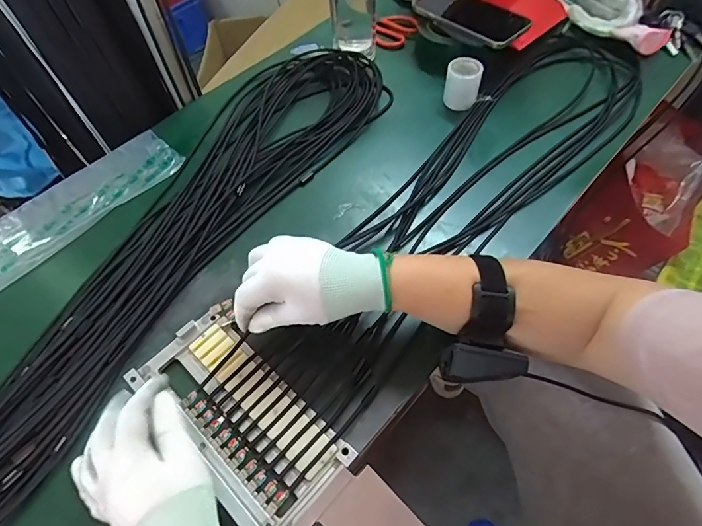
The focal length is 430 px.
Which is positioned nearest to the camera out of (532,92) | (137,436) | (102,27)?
(137,436)

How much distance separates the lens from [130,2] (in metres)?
0.510

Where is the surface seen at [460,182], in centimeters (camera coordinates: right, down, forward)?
(14.0, -10.3, 55.1)

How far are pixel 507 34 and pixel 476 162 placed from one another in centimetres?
21.9

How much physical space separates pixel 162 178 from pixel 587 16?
67.9cm

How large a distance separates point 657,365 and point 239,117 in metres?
0.535

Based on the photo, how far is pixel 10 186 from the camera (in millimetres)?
861

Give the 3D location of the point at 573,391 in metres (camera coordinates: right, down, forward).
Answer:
(0.199, 0.115, 0.384)

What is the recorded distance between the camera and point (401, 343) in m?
0.404

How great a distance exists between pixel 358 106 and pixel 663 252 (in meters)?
0.516

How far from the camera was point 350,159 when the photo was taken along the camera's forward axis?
54.4cm

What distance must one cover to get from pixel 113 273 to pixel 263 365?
0.208 meters

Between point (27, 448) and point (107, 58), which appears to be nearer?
point (27, 448)

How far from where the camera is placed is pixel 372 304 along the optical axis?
1.141 ft

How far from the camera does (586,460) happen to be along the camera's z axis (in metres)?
0.390

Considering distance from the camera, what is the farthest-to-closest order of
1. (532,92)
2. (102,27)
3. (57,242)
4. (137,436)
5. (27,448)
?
(532,92), (102,27), (57,242), (27,448), (137,436)

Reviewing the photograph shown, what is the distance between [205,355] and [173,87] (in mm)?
403

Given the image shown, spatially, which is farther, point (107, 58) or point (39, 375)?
point (107, 58)

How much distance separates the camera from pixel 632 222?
663 millimetres

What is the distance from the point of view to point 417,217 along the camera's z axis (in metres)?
0.501

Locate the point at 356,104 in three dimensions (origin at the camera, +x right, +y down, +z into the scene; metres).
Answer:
(0.008, -0.225, 0.605)

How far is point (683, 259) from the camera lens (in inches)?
26.13

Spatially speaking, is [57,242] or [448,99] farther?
[448,99]
